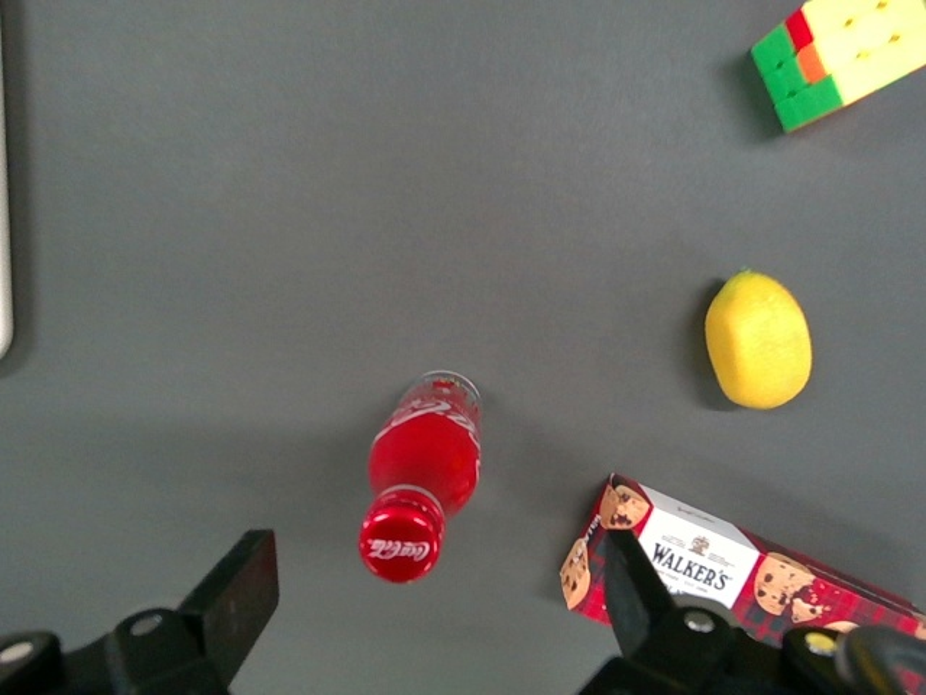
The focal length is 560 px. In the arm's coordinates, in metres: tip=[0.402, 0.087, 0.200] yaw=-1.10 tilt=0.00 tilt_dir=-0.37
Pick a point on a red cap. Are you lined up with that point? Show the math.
Red cap: pixel (402, 524)
Where the gripper would land: (447, 447)
Gap right in the picture: about -0.013 m
Gap up in the picture: about -0.011 m
Picture right, in the arm's axes = (cos(yaw), sin(yaw)) = (cos(-1.10), sin(-1.10)) = (0.454, -0.891)
Picture up, in the arm's axes = (-sin(yaw), cos(yaw)) = (0.891, 0.454)
Move = gap right * picture right + gap up * picture up = -0.013 * (0.454, -0.891) + (-0.011) * (0.891, 0.454) = (-0.016, 0.007) m
Goal = tip + move = (0.402, 0.087) + (-0.016, 0.007) = (0.386, 0.094) m
Distance to move = sqrt((-0.016)^2 + 0.007^2) = 0.017 m
Lined up (within 0.02 m)? 0.017 < 0.02, so yes
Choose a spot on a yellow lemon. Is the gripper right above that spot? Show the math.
Yellow lemon: pixel (757, 332)
Where the gripper would land: (447, 447)
Gap right in the picture: about 0.172 m
Gap up in the picture: about 0.038 m
Picture right, in the arm's axes = (cos(yaw), sin(yaw)) = (cos(-1.10), sin(-1.10)) = (0.454, -0.891)
Picture up, in the arm's axes = (-sin(yaw), cos(yaw)) = (0.891, 0.454)
Move = gap right * picture right + gap up * picture up = 0.172 * (0.454, -0.891) + 0.038 * (0.891, 0.454) = (0.112, -0.136) m
Goal = tip + move = (0.402, 0.087) + (0.112, -0.136) = (0.514, -0.049) m
Distance to move = sqrt(0.112^2 + (-0.136)^2) = 0.176 m
Lined up (within 0.02 m)? 0.176 >= 0.02, so no
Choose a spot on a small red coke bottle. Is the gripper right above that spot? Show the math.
Small red coke bottle: pixel (426, 448)
Where the gripper would land: (447, 447)
Gap right in the picture: about -0.010 m
Gap up in the picture: about 0.001 m
Picture right, in the arm's axes = (cos(yaw), sin(yaw)) = (cos(-1.10), sin(-1.10)) = (0.454, -0.891)
Picture up, in the arm's axes = (-sin(yaw), cos(yaw)) = (0.891, 0.454)
Move = gap right * picture right + gap up * picture up = -0.010 * (0.454, -0.891) + 0.001 * (0.891, 0.454) = (-0.004, 0.009) m
Goal = tip + move = (0.402, 0.087) + (-0.004, 0.009) = (0.398, 0.096) m
Distance to move = sqrt((-0.004)^2 + 0.009^2) = 0.010 m
Lined up (within 0.02 m)? 0.010 < 0.02, so yes
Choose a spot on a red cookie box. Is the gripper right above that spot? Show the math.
Red cookie box: pixel (776, 590)
Where the gripper would land: (447, 447)
Gap right in the picture: about 0.197 m
Gap up in the picture: about -0.125 m
Picture right, in the arm's axes = (cos(yaw), sin(yaw)) = (cos(-1.10), sin(-1.10)) = (0.454, -0.891)
Picture up, in the arm's axes = (-sin(yaw), cos(yaw)) = (0.891, 0.454)
Move = gap right * picture right + gap up * picture up = 0.197 * (0.454, -0.891) + (-0.125) * (0.891, 0.454) = (-0.022, -0.232) m
Goal = tip + move = (0.402, 0.087) + (-0.022, -0.232) = (0.380, -0.145) m
Distance to move = sqrt((-0.022)^2 + (-0.232)^2) = 0.233 m
Lined up (within 0.02 m)? 0.233 >= 0.02, so no
